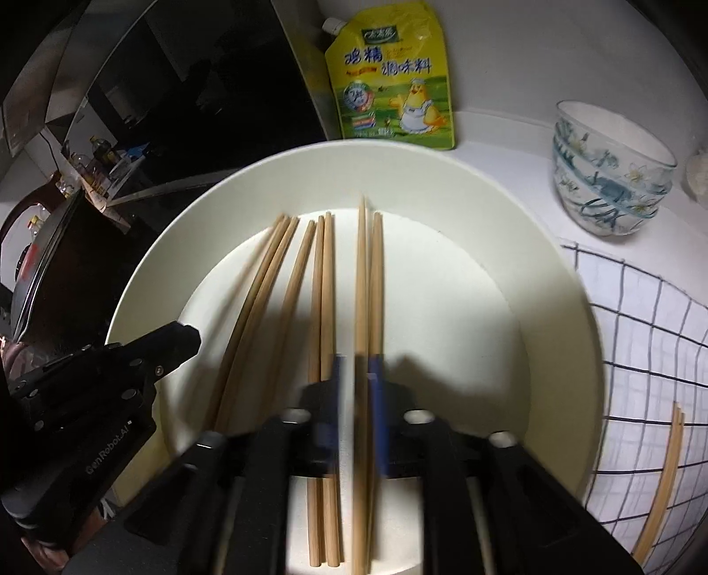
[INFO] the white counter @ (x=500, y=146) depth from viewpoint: 24cm.
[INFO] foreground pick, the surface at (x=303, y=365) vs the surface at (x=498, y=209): The surface at (x=498, y=209).
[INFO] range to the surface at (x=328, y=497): 12cm.
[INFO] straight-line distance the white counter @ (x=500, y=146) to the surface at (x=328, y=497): 36cm.
